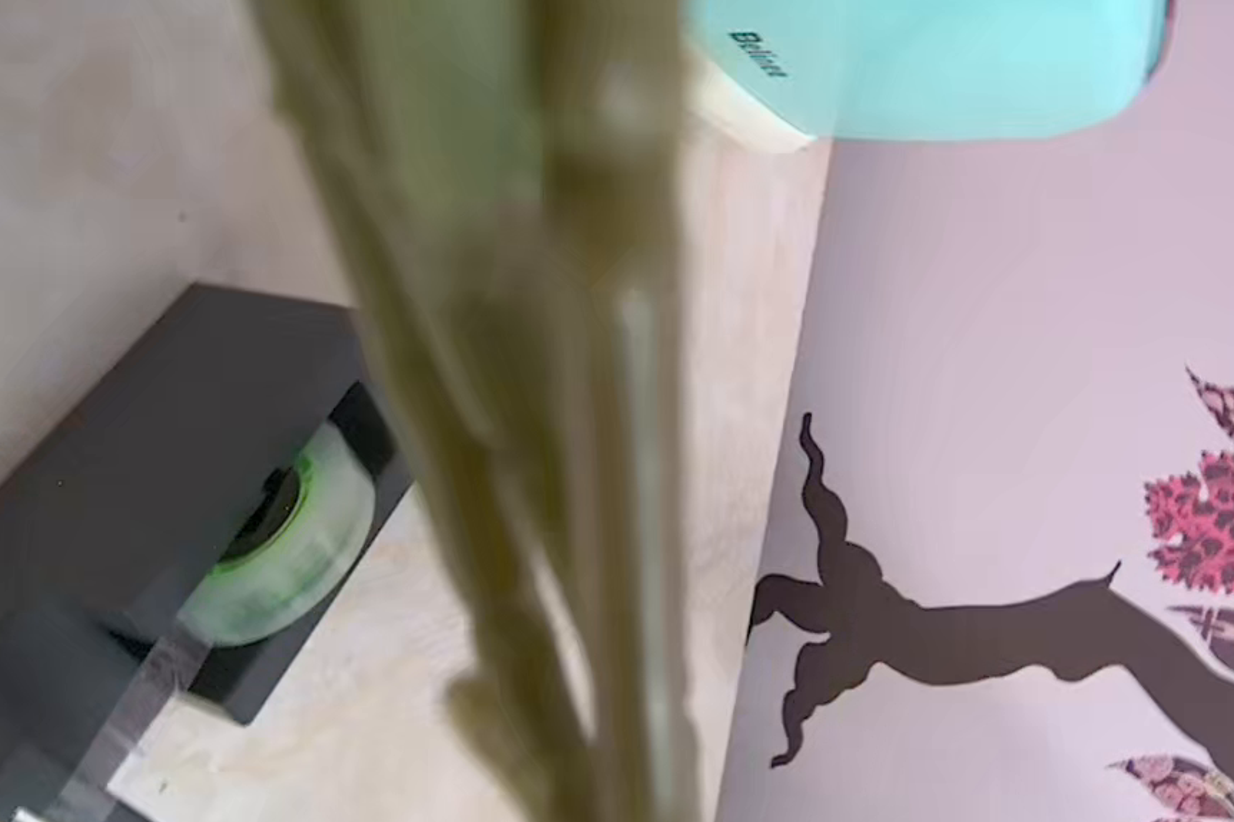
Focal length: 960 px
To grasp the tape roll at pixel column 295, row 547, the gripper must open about 2.1cm.
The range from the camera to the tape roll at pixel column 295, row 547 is 19.3cm.
